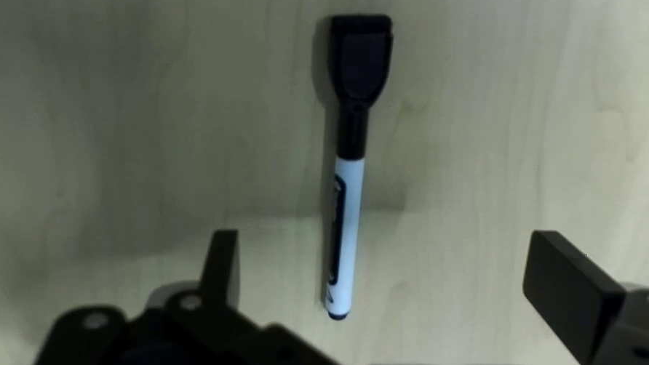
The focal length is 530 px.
### Which is farther away in this picture, the spot at pixel (487, 279) or the spot at pixel (198, 74)?
the spot at pixel (487, 279)

### How far away does the spot at pixel (644, 320) sit from the point where this was shot? No need to be exact.
approx. 11 centimeters

### Find the depth of the spot at pixel (468, 179). No need to be exact.
approx. 21 centimeters

### depth of the spot at pixel (60, 302)
No need to be exact.
approx. 20 centimeters

